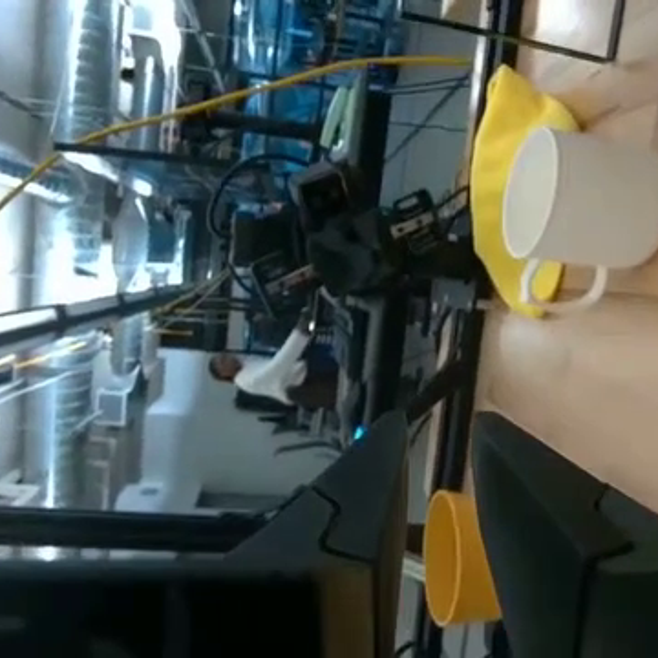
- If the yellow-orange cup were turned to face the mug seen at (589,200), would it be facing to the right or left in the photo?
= right
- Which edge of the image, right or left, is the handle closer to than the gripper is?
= right
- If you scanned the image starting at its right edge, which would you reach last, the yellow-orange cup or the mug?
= the yellow-orange cup
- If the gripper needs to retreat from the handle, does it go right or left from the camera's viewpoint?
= left
